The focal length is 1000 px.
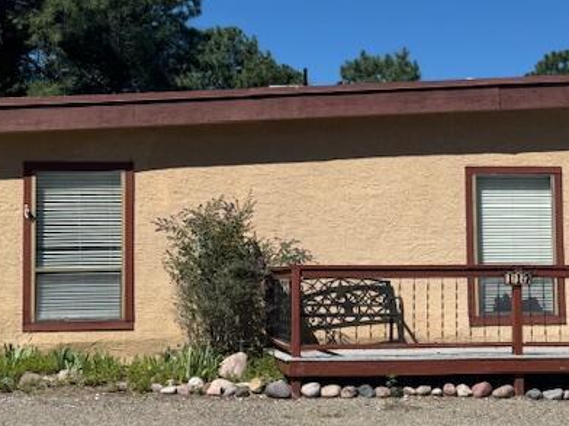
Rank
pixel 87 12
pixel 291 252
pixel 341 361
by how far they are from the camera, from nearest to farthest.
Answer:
pixel 341 361, pixel 291 252, pixel 87 12

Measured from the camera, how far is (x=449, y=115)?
467 inches

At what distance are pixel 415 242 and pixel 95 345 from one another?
3.93 m

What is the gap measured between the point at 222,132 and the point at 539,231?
3.95m

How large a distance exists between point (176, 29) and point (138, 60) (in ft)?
14.6

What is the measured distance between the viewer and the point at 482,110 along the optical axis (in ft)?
38.4

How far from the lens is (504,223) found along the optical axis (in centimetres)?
1187

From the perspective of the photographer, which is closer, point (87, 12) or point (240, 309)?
point (240, 309)

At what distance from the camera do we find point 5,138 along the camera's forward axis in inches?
463

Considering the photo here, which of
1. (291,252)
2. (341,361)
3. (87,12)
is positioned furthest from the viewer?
(87,12)

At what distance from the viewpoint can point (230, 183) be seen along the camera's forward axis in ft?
39.0

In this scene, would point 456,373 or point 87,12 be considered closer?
point 456,373

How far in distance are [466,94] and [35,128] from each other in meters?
4.97

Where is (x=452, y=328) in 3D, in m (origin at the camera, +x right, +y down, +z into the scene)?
(1.97, 1.36, 11.70)

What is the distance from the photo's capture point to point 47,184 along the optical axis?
38.6ft

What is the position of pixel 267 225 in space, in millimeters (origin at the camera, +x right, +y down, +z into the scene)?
(-195, 146, 11831)

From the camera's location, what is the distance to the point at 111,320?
11.7 metres

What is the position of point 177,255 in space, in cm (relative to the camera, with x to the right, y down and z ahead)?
(-123, 50, 1165)

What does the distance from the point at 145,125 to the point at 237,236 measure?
167cm

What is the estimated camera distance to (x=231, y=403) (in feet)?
31.6

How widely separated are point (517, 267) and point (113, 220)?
470 cm

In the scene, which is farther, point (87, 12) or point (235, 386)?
point (87, 12)

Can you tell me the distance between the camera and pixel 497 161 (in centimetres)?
1187
